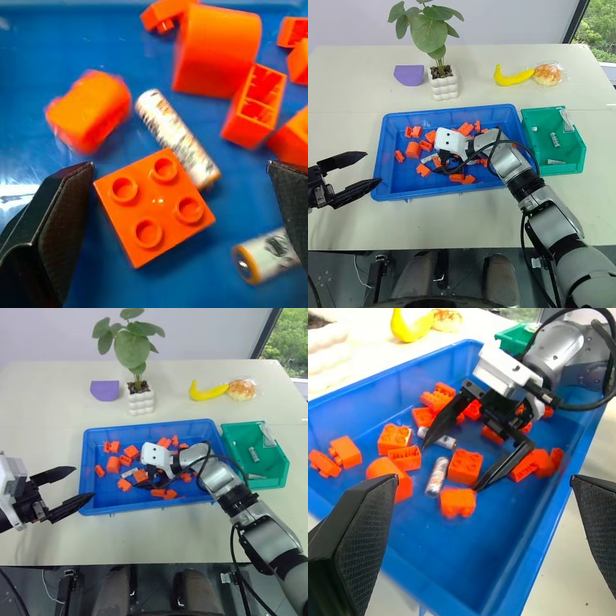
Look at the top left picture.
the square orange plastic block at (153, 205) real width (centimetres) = 3.2
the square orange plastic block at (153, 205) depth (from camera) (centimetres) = 8.7
